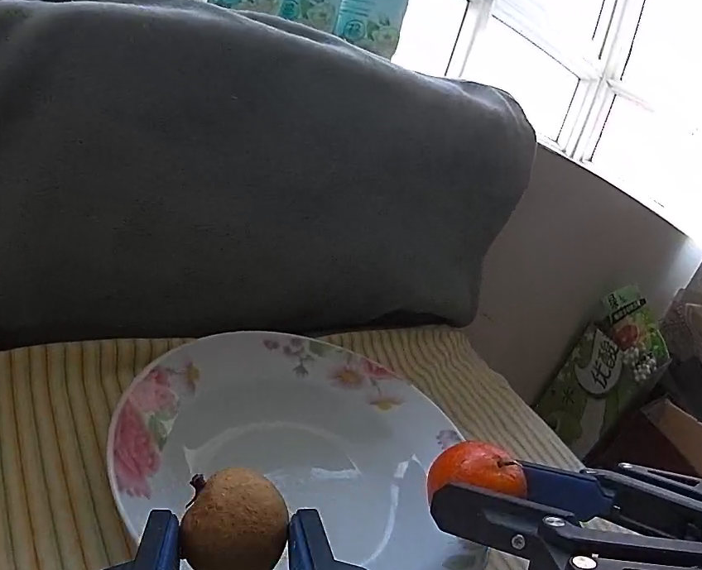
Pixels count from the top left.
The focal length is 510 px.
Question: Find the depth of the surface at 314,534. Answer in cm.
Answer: approximately 9.5 cm

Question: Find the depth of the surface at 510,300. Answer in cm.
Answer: approximately 52.6 cm

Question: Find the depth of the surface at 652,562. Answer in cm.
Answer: approximately 11.0 cm

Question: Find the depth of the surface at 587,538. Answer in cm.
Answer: approximately 12.0 cm

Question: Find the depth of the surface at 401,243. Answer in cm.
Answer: approximately 34.4 cm

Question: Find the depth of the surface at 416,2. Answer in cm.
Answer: approximately 117.0 cm

